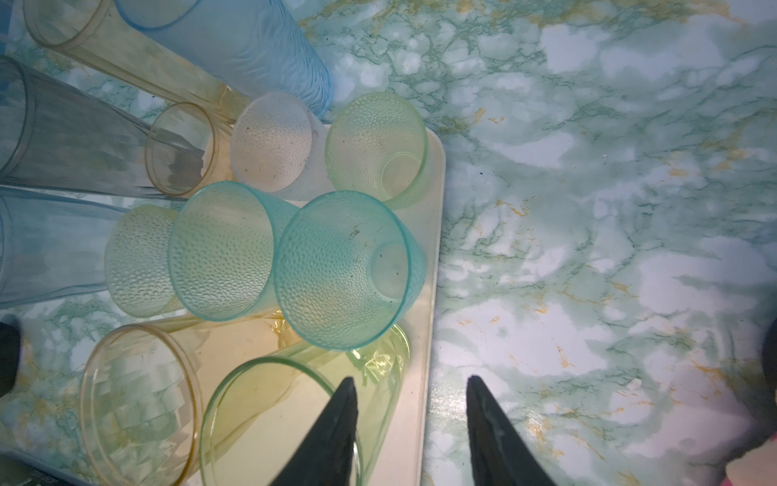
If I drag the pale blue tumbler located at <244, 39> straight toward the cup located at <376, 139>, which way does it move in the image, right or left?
right
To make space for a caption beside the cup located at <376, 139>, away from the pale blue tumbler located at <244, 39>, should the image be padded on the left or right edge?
right
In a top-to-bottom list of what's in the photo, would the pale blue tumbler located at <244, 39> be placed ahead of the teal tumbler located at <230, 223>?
yes
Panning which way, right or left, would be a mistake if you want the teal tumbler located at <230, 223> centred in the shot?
right
